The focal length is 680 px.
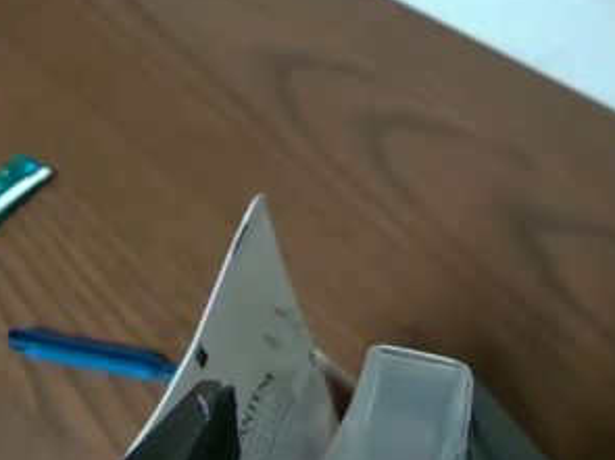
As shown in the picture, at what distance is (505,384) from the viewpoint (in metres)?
0.336

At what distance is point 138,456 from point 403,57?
1.351 feet

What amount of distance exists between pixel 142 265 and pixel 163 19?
205 mm

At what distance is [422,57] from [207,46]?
0.152 meters

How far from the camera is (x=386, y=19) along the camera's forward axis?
473 mm

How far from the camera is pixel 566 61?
40.7cm

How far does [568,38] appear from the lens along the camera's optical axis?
39.3cm

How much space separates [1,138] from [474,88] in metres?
0.316

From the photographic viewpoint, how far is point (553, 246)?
37.0 centimetres

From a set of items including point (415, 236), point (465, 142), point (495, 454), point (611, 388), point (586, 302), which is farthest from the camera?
point (465, 142)

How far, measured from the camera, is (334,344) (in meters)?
0.358

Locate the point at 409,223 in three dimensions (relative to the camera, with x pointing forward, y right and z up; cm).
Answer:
(38.9, 5.9, 0.4)

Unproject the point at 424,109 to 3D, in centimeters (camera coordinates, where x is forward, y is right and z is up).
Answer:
(42.9, 7.6, 7.8)

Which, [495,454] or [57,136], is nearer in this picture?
[495,454]

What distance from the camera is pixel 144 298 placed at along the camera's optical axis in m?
0.384

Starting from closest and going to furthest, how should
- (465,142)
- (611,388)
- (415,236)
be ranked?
(611,388) → (415,236) → (465,142)

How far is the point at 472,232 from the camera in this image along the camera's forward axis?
381 mm

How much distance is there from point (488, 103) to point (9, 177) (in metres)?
0.304

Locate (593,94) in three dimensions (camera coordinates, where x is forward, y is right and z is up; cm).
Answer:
(41.2, 18.0, 8.5)

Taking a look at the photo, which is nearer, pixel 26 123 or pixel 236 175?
pixel 236 175

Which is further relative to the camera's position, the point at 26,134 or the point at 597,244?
the point at 26,134

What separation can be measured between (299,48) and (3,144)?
0.209 m

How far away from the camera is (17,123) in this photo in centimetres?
46.2
